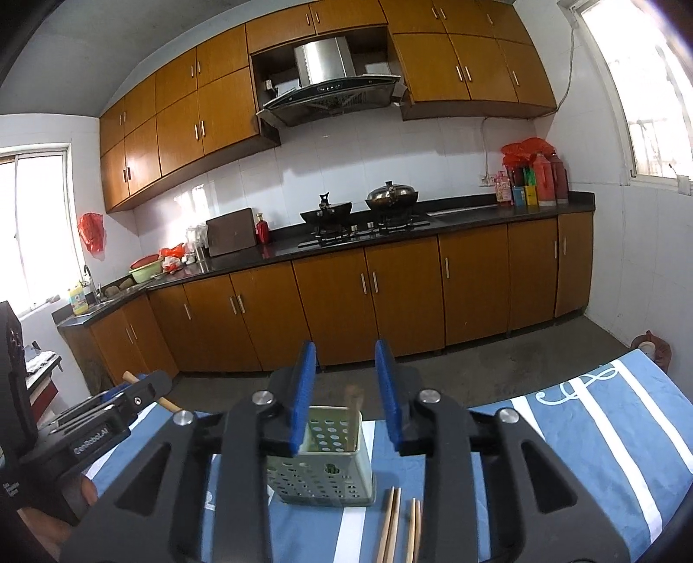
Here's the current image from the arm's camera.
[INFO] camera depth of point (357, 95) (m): 1.33
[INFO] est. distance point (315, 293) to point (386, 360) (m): 1.33
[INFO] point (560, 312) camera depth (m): 1.35
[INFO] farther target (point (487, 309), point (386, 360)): point (487, 309)
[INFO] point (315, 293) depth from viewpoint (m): 1.42
